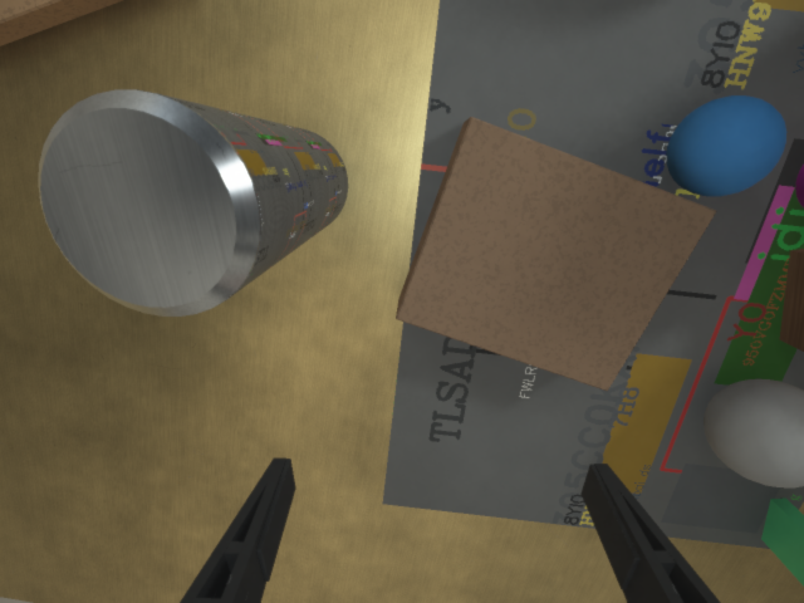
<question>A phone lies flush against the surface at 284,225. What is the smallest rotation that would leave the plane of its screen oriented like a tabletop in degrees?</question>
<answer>90</answer>
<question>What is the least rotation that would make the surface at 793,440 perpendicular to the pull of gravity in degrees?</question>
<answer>34</answer>
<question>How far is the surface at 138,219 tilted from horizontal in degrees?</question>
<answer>0</answer>
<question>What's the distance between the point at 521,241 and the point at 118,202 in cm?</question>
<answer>15.6</answer>
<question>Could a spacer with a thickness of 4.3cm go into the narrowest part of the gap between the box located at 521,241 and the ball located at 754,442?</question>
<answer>yes</answer>
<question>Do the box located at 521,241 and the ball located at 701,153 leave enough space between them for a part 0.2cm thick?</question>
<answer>yes</answer>
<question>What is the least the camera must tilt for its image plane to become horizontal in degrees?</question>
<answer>20</answer>
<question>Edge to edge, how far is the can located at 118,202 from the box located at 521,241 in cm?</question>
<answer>4.5</answer>
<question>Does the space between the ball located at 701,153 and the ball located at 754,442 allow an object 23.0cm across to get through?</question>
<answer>no</answer>
